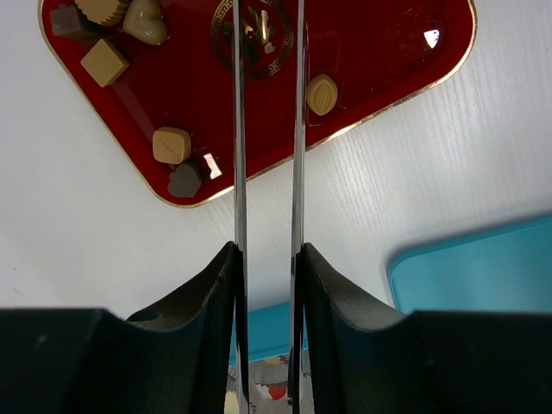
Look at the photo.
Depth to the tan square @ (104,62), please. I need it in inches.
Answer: 8.8 inches.
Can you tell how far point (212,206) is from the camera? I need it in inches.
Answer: 10.9 inches.
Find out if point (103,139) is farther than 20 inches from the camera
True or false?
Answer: False.
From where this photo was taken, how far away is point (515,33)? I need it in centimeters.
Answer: 20.6 centimeters.
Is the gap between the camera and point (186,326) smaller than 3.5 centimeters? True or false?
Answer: False.
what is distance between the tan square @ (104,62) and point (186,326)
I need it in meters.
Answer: 0.223 meters.
